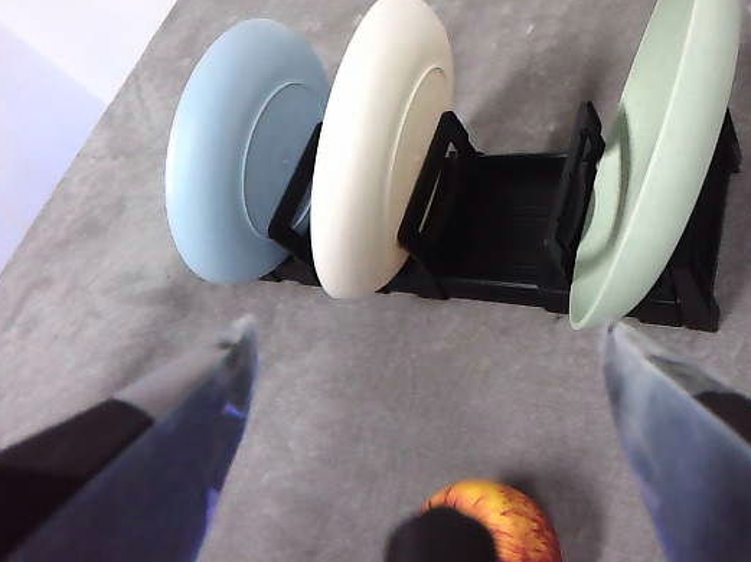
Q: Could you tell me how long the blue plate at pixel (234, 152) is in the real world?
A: Roughly 7.3 inches.
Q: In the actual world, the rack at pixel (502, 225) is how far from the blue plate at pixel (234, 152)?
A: Roughly 7.5 inches.
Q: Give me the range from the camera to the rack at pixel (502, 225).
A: Roughly 18.3 inches.
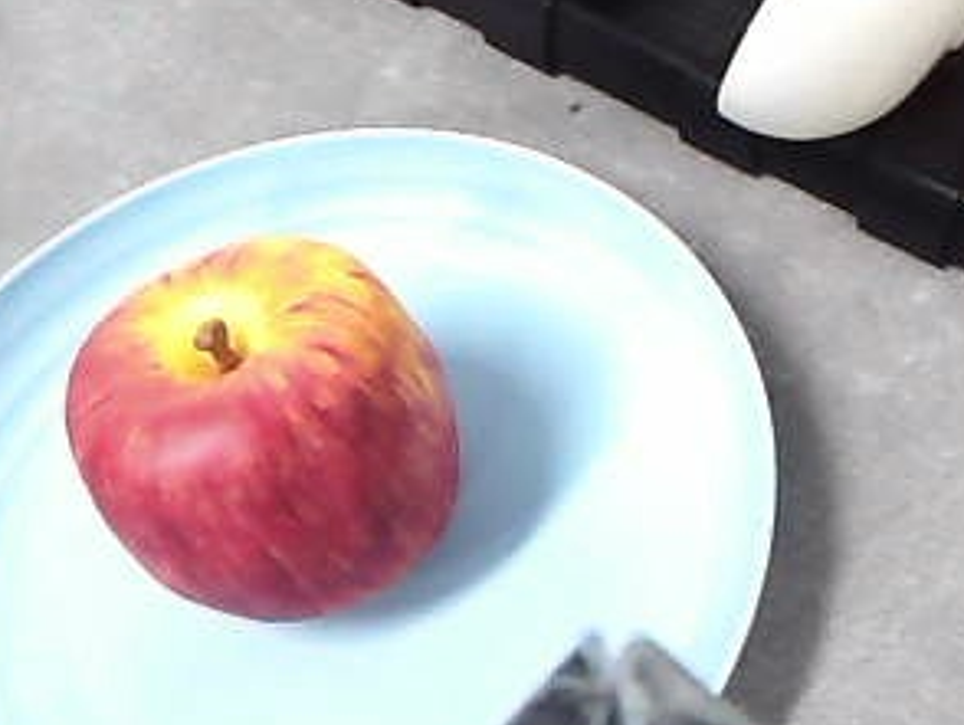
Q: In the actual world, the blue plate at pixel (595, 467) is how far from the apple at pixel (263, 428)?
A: Roughly 3.4 inches.
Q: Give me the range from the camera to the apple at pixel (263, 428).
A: Roughly 10.3 inches.
